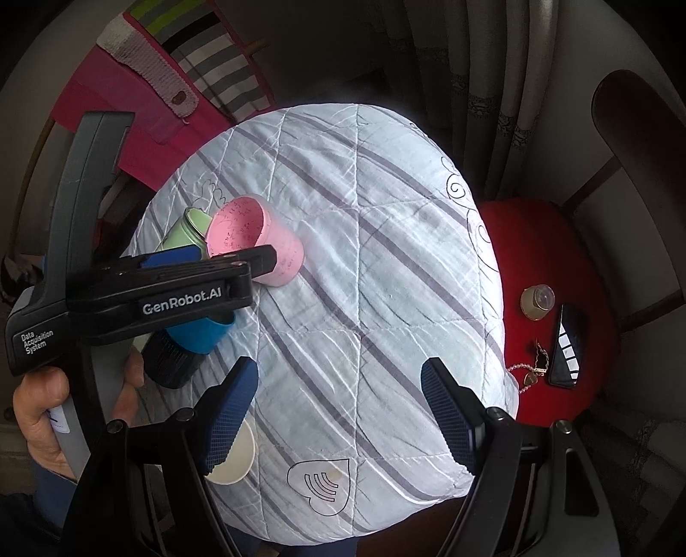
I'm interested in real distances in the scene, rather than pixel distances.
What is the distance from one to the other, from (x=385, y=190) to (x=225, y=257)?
159mm

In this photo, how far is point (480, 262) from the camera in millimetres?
192

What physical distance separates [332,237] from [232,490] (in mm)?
297

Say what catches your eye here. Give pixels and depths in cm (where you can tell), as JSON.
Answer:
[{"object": "cup", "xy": [257, 240]}, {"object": "phone", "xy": [566, 347]}, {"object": "red chair seat", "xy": [553, 266], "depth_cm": 39.7}]

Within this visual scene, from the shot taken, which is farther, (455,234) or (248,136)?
(248,136)

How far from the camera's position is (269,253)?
0.167 meters

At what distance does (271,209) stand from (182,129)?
3.196 feet

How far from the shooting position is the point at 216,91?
2.201ft

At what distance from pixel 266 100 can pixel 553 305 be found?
1.123 meters

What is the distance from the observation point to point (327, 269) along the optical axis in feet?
0.749

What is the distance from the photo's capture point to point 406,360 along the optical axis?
0.194m

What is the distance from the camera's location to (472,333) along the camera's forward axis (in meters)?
0.184

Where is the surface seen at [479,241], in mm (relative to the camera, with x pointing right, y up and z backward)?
(118, 43, -196)

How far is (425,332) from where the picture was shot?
7.63 inches

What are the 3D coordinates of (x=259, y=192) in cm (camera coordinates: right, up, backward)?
(-9.0, 11.4, -27.5)

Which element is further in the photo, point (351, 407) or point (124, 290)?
point (351, 407)

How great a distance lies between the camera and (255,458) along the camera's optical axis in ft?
0.715

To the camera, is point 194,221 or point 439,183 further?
point 194,221
